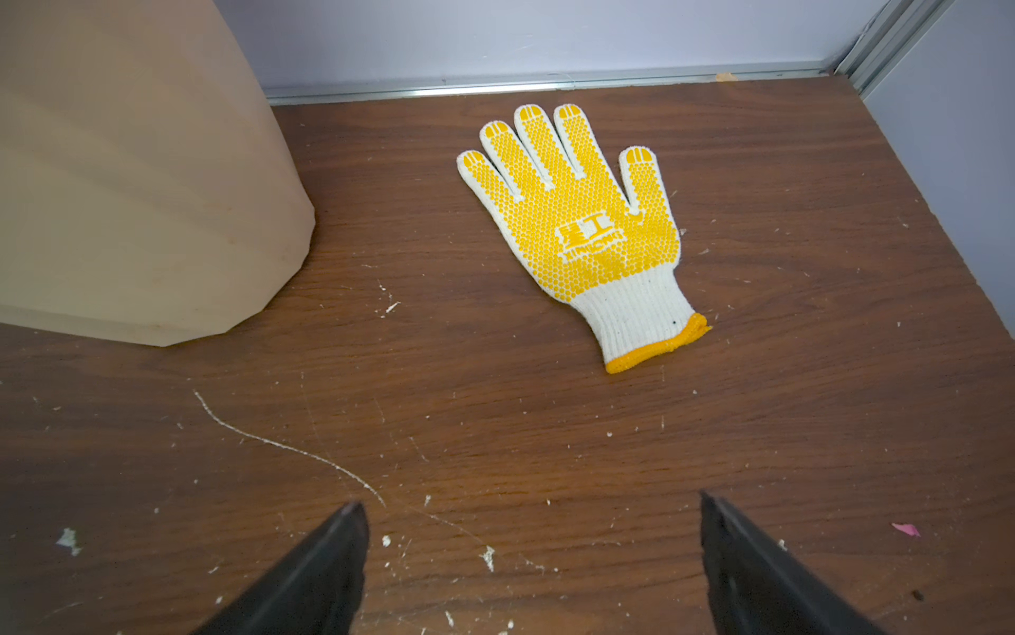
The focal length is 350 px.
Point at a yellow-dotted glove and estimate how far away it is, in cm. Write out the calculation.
Position in the image: (593, 241)
Edges: (519, 108), (680, 345)
Span in the image = √((680 - 519)² + (345 - 108)²) = 287 px
True span ≈ 22.6 cm
Distance from the camera = focal length · true span / span in the image = 350 · 22.6 / 287 = 27.6 cm
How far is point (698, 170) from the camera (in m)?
0.300
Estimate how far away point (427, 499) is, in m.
0.202
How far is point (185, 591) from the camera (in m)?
0.182
